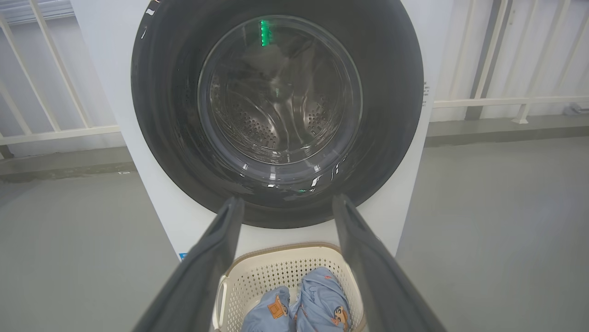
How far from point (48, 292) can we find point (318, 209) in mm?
814

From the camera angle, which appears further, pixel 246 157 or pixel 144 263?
pixel 144 263

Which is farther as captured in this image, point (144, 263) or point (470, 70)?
point (470, 70)

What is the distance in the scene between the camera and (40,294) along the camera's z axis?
61.1 cm

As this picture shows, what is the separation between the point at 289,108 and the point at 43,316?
828 mm

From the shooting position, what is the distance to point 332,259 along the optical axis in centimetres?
55.9

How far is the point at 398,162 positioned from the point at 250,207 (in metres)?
0.30

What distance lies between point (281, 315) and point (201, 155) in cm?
35.6

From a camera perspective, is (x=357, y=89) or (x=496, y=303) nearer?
(x=357, y=89)

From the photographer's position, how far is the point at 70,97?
109.2cm

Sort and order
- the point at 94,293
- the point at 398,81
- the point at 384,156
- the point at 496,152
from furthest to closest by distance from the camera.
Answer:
the point at 496,152 > the point at 94,293 > the point at 384,156 > the point at 398,81

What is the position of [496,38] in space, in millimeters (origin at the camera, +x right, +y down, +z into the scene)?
(1046, -621, 1121)

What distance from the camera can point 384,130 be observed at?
41.5 centimetres

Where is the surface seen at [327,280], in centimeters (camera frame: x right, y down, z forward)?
(8.3, 28.3, 53.7)

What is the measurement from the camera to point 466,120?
1.45 metres

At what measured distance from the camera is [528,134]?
124.7cm

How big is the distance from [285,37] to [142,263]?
75.8 centimetres

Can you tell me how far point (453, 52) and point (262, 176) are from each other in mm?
1283

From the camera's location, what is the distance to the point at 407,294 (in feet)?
0.21

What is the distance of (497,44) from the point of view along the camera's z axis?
1.14 m

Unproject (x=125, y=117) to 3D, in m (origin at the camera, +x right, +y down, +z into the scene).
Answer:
(-0.291, -0.074, 0.396)

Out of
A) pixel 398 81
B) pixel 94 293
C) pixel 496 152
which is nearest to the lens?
pixel 398 81

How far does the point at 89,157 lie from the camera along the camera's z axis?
1235mm
